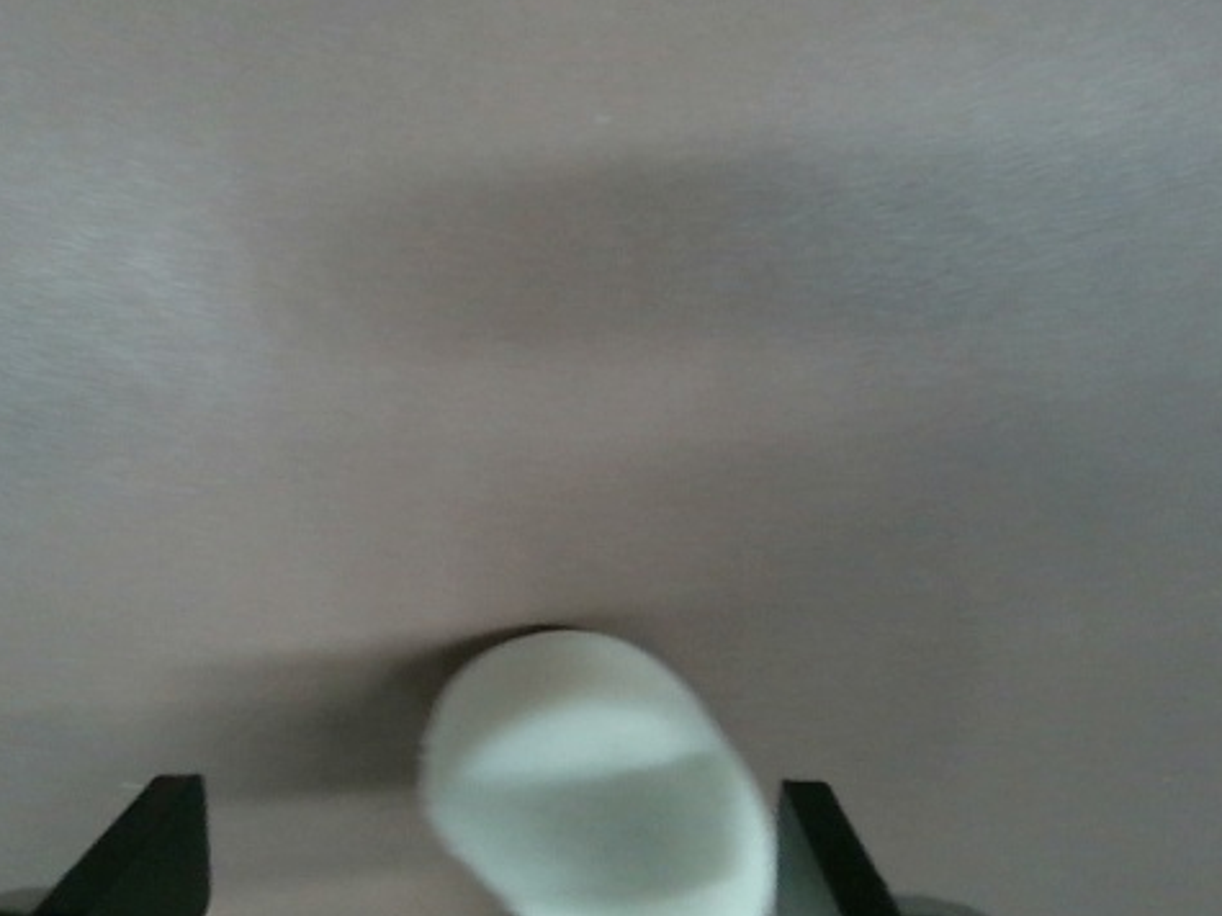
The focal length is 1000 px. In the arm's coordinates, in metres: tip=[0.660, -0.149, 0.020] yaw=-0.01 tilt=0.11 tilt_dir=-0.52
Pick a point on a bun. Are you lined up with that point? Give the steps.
Bun: at (595, 852)
Spot straight below the gripper: (490, 840)
Gap right in the image ≈ 0.017 m
Gap up in the image ≈ 0.002 m
Image right, in the arm's axes = (cos(yaw), sin(yaw)) = (cos(-0.01), sin(-0.01)) = (1.000, -0.010)
Image up, in the arm's axes = (-sin(yaw), cos(yaw)) = (0.010, 1.000)
Move = gap right × image right + gap up × image up = 0.017 × (1.000, -0.010) + 0.002 × (0.010, 1.000) = (0.017, 0.002) m
New position = tip + move = (0.660, -0.149) + (0.017, 0.002) = (0.677, -0.147) m
Distance to move = √(0.017² + 0.002²) = 0.017 m
Lined up (within 0.02 m)? 0.017 < 0.02, so yes
